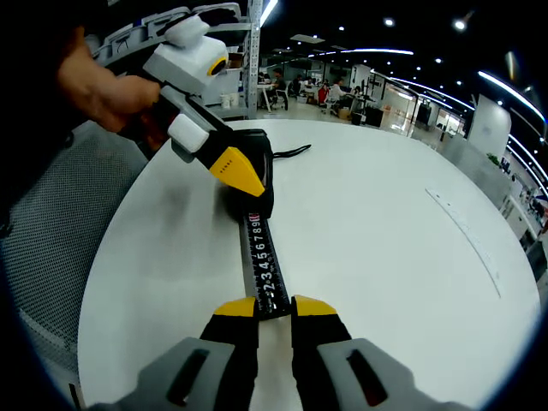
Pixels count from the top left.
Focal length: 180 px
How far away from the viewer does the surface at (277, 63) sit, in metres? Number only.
4.327
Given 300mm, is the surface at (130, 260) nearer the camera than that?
Yep.
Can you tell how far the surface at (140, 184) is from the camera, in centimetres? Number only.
24.8
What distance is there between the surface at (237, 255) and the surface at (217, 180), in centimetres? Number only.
13.9
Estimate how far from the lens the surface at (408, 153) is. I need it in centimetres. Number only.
45.7
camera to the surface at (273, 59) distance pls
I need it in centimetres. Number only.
427.1
